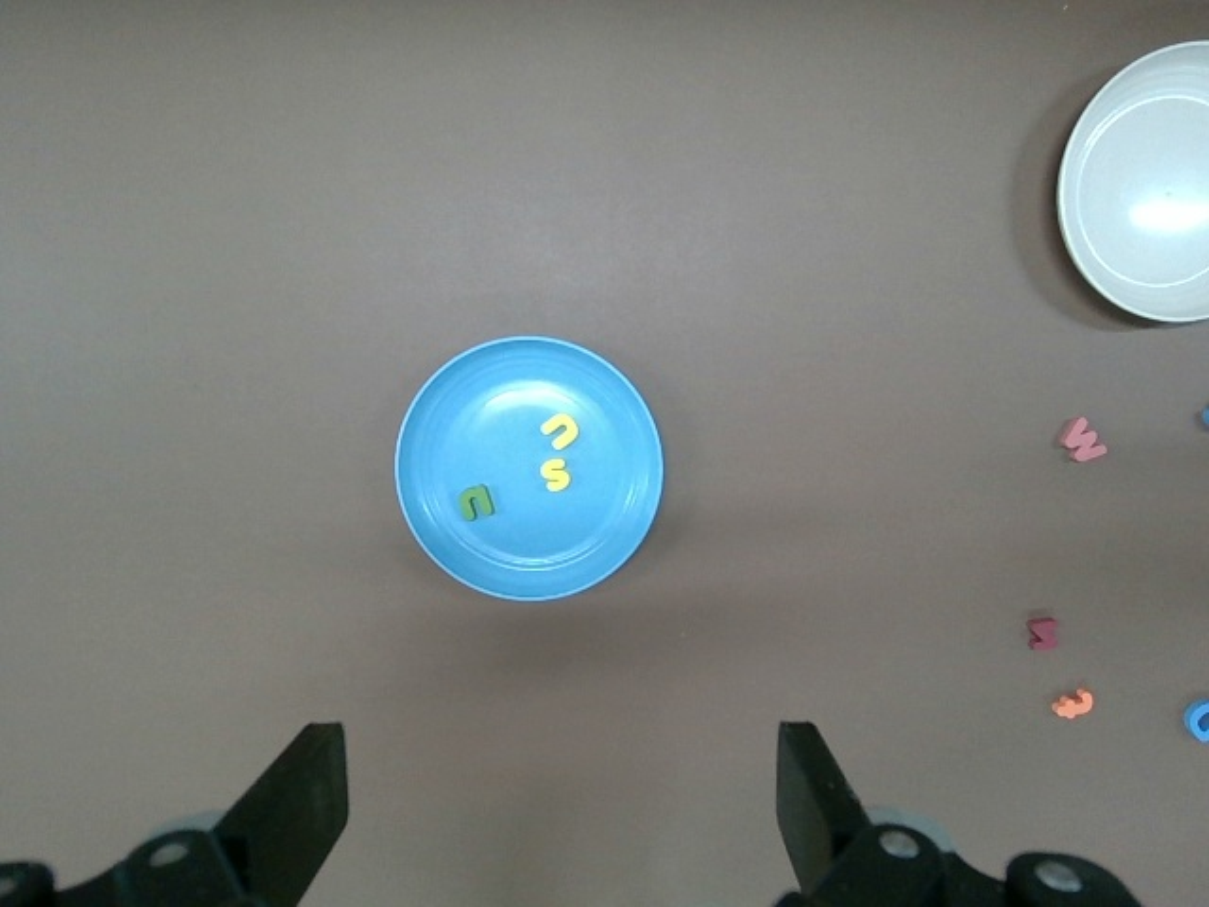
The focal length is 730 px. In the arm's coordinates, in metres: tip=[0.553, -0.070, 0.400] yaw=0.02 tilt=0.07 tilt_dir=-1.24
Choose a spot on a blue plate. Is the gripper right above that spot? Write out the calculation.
Blue plate: at (531, 452)
Going straight down, the gripper lands at: (585, 462)
Gap right in the picture ≈ -0.041 m
Gap up in the picture ≈ 0.009 m
Picture right, in the arm's axes = (cos(yaw), sin(yaw)) = (cos(0.02), sin(0.02)) = (1.000, 0.020)
Picture up, in the arm's axes = (-sin(yaw), cos(yaw)) = (-0.020, 1.000)
Move = gap right · picture right + gap up · picture up = -0.041 · (1.000, 0.020) + 0.009 · (-0.020, 1.000) = (-0.041, 0.008) m
Target = tip + move = (0.553, -0.070) + (-0.041, 0.008) = (0.512, -0.062) m
Distance to move = √((-0.041)² + 0.008²) = 0.042 m
Lined up (within 0.02 m)? 0.042 ≥ 0.02, so no
